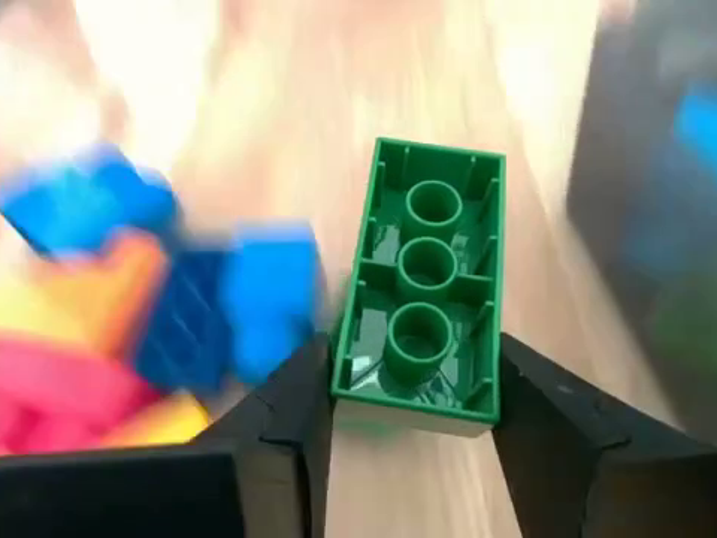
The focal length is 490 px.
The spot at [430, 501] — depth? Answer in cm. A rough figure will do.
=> Seen from the camera, the spot at [430, 501] lies at a depth of 16 cm.
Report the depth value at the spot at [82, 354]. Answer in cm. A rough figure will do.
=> The spot at [82, 354] sits 16 cm from the camera.
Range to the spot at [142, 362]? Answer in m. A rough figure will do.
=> Along the camera's viewing axis, the spot at [142, 362] is 0.17 m out.
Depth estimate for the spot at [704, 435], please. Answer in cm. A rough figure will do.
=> The camera is separated from the spot at [704, 435] by 16 cm.
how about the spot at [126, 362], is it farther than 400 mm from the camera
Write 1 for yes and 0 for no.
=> 0
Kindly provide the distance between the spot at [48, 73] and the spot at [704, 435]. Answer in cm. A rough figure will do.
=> The distance separating the spot at [48, 73] and the spot at [704, 435] is roughly 44 cm.
